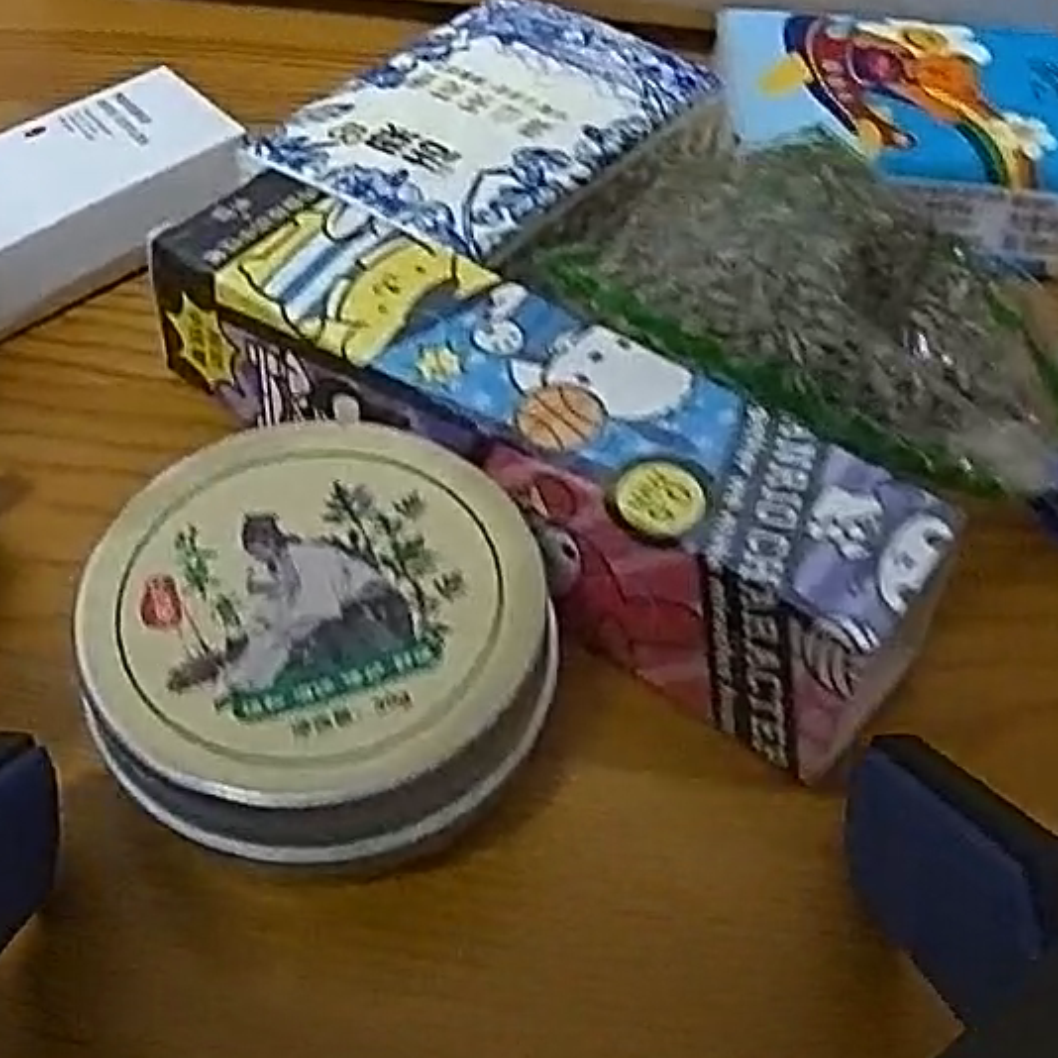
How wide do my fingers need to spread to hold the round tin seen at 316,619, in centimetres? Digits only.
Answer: 5.3
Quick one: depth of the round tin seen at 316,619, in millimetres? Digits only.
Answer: 159
